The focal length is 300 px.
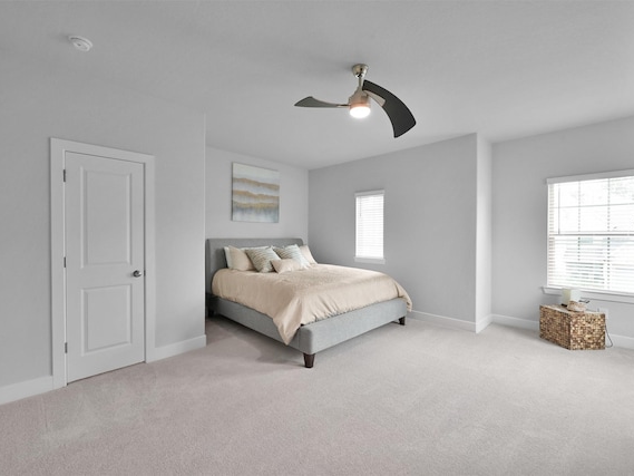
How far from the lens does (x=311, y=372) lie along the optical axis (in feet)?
9.35

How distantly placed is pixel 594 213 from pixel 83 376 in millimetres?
5745

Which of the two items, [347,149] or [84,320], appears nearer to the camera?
[84,320]

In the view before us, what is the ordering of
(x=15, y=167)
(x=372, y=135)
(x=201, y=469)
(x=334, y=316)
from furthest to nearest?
1. (x=372, y=135)
2. (x=334, y=316)
3. (x=15, y=167)
4. (x=201, y=469)

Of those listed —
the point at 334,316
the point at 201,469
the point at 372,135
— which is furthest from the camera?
the point at 372,135

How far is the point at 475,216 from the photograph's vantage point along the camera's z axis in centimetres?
408

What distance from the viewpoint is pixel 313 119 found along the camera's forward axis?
3.64 metres

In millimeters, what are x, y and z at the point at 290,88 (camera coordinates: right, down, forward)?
(-254, -1395, 2844)

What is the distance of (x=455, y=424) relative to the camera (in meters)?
2.11

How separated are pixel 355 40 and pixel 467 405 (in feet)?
9.18

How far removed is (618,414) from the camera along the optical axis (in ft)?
7.39

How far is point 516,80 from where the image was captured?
274 cm

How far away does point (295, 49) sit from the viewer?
7.35ft

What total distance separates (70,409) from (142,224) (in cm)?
157

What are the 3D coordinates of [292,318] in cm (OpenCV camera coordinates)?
(-25, 80, 304)

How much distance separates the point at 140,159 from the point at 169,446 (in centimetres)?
243

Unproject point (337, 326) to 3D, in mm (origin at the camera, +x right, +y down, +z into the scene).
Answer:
(207, 932, 3236)

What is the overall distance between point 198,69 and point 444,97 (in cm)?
231

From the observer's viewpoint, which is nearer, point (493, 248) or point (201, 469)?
point (201, 469)

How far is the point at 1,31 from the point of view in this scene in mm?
2017

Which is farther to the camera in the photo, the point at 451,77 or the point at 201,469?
the point at 451,77

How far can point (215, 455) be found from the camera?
1.76m

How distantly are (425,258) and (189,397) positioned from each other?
11.7 ft
